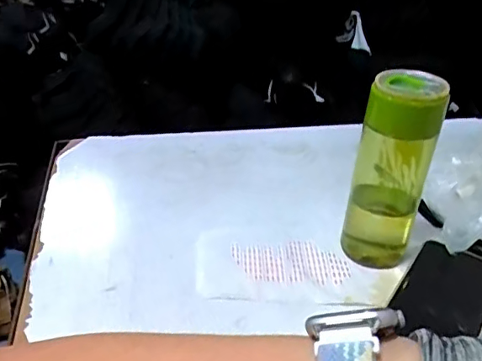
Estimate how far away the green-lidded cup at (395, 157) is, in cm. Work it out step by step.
Edge pixels: (416, 69), (366, 267)
True size: about 19.7 cm
Size in pixels = sqrt((416 - 366)^2 + (267 - 69)^2) = 204 px
Focal length: about 520 px
Depth = focal length * true size / size in pixels = 520 * 19.7 / 204 = 50.2 cm
